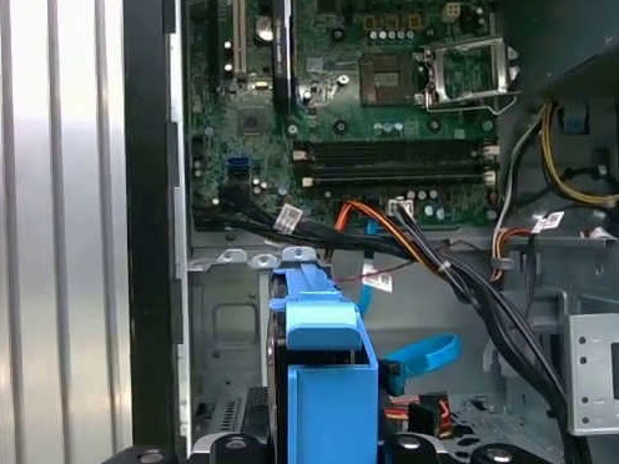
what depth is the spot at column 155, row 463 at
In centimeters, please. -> 10.5 cm.
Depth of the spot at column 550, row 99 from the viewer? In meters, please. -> 0.383 m.
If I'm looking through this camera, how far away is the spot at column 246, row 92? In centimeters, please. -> 39.0 cm.
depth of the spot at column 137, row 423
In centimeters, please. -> 22.9 cm.
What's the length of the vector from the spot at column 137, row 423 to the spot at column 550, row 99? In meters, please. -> 0.360 m.
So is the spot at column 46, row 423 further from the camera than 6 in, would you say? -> Yes.
